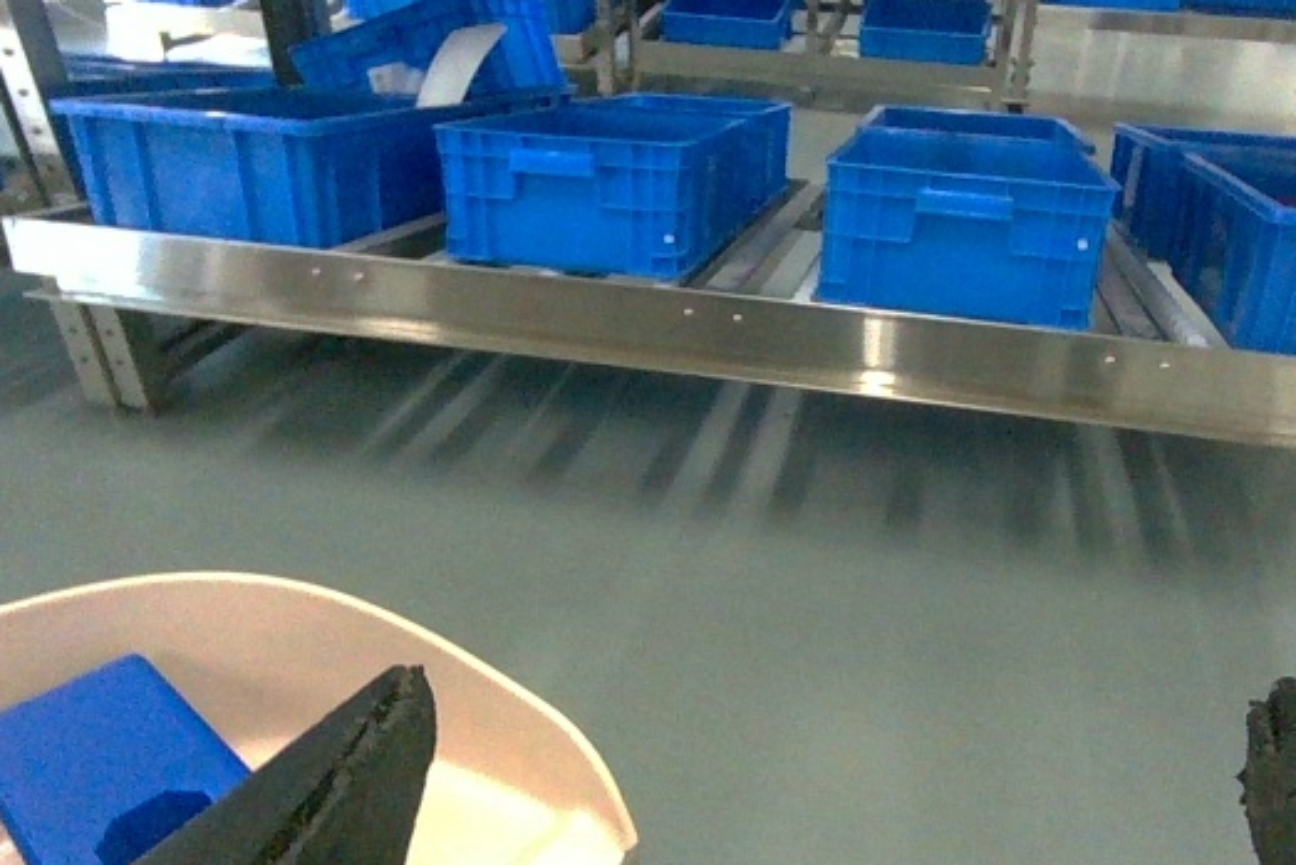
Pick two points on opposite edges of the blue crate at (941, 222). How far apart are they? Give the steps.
Actual span ≈ 31.0 cm
Opposite edges: (828, 210), (1104, 240)
Span in the image = sqrt((1104 - 828)^2 + (240 - 210)^2) = 278 px
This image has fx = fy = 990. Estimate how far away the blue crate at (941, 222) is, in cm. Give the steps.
Depth = focal length * actual span / span in the image = 990 * 31.0 / 278 = 110.4 cm
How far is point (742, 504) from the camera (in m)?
1.259
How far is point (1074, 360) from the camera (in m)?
1.102
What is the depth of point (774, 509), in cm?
125.4
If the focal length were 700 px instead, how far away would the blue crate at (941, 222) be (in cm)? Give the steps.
Depth = focal length * actual span / span in the image = 700 * 31.0 / 278 = 78.1 cm
